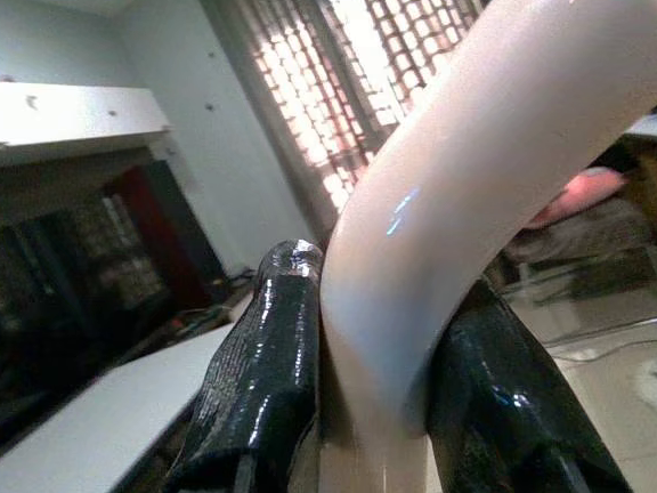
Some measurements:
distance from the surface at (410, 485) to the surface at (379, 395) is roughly 0.8 in
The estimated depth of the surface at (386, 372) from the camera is 2.7 in.
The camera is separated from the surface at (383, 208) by 2.6 in.
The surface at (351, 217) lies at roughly 2.8 in from the camera.
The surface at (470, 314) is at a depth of 2.6 in.
